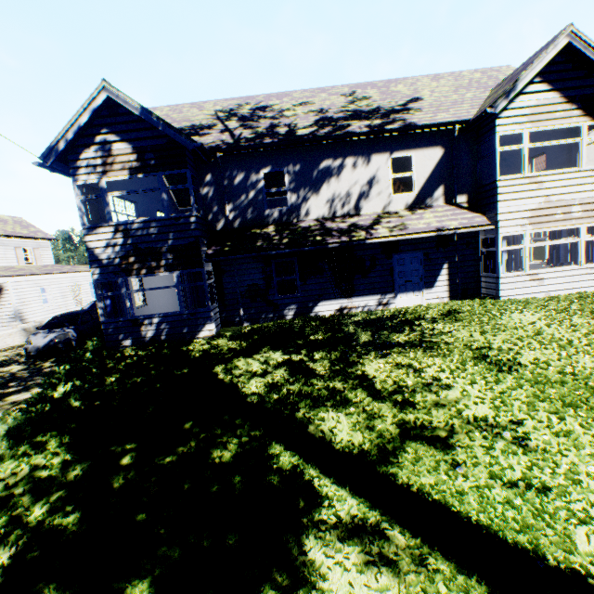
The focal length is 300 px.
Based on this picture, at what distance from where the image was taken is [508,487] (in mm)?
3914

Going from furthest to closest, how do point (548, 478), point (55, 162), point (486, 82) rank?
point (486, 82) > point (55, 162) > point (548, 478)

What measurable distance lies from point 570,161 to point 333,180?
10.1 metres

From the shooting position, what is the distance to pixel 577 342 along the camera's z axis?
297 inches

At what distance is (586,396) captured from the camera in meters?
5.45

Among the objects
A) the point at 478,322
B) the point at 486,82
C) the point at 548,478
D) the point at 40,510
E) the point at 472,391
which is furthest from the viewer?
the point at 486,82

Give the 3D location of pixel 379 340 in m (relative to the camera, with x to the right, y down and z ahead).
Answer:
(2.49, 1.31, 9.00)

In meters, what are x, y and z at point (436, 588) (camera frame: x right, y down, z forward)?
(1.39, 2.91, 2.96)

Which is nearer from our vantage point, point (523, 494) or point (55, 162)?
point (523, 494)

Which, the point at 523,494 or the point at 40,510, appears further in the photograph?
the point at 40,510

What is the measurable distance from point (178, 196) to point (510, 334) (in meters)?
20.5

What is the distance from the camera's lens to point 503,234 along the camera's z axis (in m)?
10.9

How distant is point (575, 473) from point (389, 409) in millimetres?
2604

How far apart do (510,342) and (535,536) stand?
574 centimetres

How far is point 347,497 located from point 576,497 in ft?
9.33

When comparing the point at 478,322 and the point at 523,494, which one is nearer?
the point at 523,494

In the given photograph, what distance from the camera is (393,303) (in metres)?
12.4

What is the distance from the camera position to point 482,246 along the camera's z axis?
12.0 metres

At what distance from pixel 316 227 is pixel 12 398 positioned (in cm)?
1091

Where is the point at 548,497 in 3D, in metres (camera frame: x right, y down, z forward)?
(3.18, 2.54, 3.75)

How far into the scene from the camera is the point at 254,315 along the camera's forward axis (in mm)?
12359

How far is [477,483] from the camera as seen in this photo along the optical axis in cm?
402

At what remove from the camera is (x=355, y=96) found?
14.4m
